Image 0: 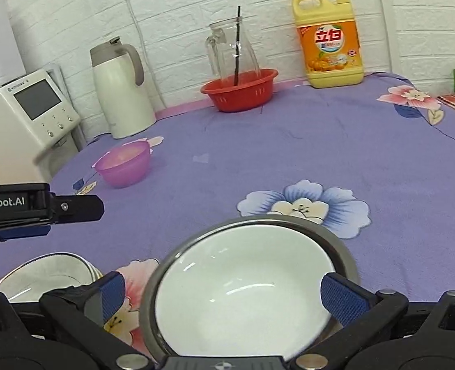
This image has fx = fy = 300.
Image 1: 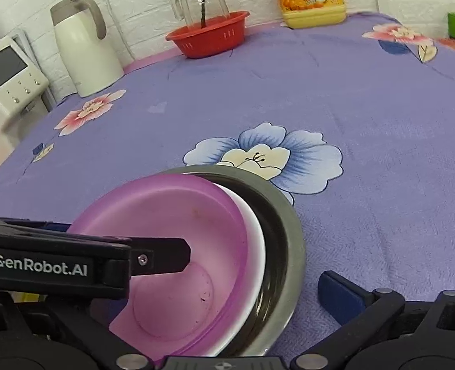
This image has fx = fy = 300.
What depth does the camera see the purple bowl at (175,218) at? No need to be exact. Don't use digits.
one hundred forty-eight millimetres
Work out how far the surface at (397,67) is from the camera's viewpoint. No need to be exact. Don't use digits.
three hundred sixteen millimetres
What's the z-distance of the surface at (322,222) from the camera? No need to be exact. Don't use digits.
one hundred eighty millimetres
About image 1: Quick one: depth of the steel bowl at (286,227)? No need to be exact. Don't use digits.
one hundred seventeen millimetres
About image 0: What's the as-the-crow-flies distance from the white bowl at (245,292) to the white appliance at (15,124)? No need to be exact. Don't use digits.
seven hundred forty-seven millimetres
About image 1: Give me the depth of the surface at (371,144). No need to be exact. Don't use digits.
two hundred twenty-two millimetres
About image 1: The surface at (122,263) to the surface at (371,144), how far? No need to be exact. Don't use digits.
two hundred six millimetres
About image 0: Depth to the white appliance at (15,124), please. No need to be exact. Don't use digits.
six hundred forty-two millimetres
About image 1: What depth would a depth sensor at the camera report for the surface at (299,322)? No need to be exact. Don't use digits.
one hundred thirty-four millimetres
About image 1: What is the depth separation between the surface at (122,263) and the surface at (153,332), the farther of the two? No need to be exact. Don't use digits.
forty-three millimetres
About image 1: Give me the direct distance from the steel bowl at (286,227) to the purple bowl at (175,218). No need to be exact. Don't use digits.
fifty-seven millimetres
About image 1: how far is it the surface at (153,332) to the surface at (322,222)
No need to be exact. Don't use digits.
one hundred sixteen millimetres
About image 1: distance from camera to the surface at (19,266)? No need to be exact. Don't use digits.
sixty-six millimetres
